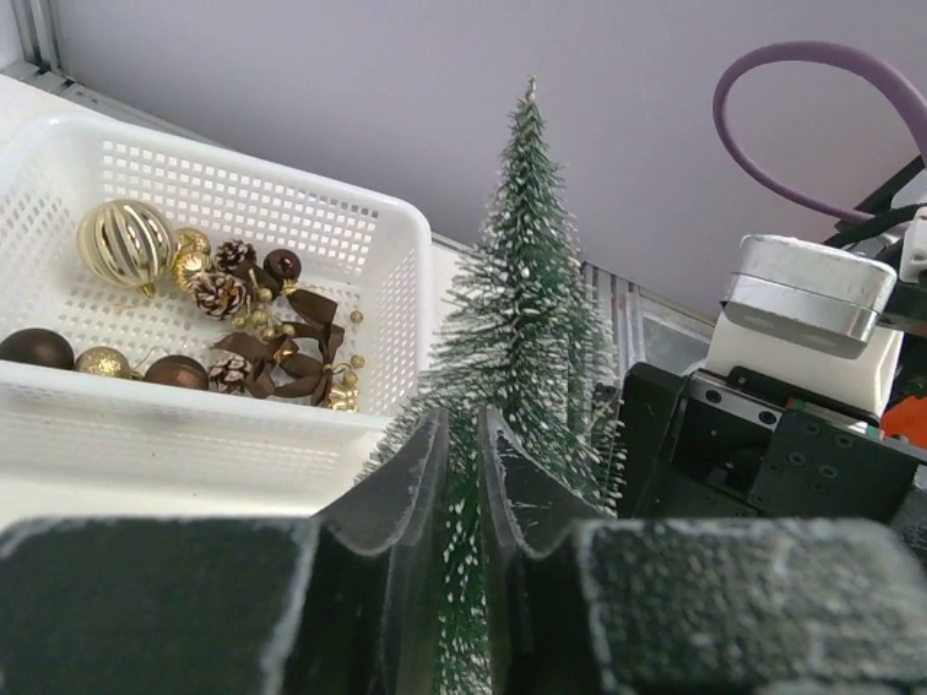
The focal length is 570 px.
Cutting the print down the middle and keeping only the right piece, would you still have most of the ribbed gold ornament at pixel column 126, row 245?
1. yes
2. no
2
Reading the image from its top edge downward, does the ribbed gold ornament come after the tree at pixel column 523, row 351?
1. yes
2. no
2
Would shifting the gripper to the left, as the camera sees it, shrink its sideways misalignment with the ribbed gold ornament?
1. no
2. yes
2
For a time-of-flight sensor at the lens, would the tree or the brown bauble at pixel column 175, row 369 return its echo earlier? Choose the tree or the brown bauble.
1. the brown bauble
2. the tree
2
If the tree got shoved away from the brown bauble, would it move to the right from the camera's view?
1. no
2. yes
2
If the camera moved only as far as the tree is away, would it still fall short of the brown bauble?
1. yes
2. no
1
